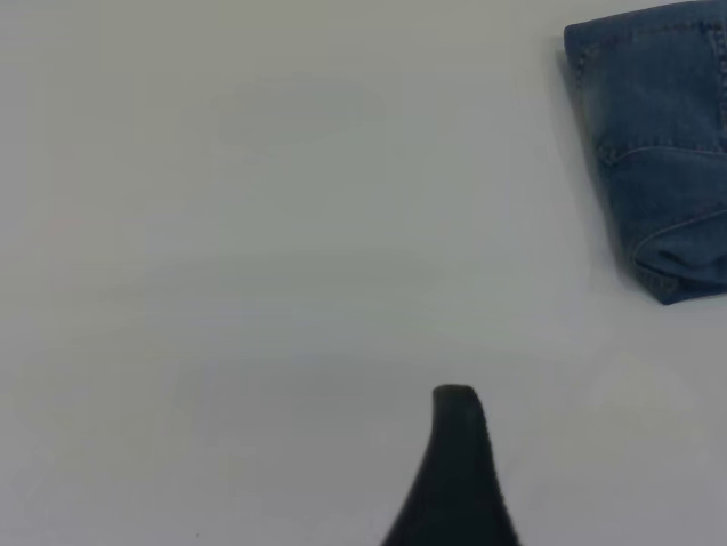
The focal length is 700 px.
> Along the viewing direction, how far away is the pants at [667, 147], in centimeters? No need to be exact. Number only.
50
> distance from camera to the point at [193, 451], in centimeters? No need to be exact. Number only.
41
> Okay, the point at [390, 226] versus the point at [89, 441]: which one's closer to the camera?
point at [89, 441]
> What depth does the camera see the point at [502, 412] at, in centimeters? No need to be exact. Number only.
43
